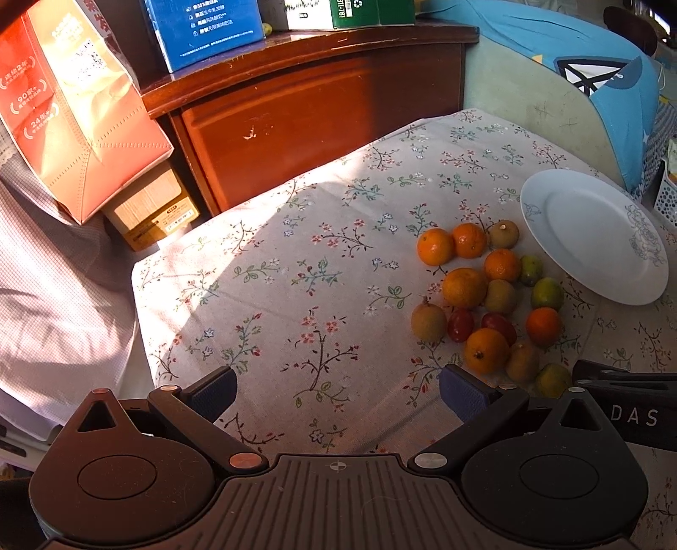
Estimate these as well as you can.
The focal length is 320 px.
### Is the strip of image to the left of the plate @ (586, 222) wider than the strip to its right?
yes

### Pushing it toward the image centre, which direction does the plate @ (586, 222) go: right or left?
left

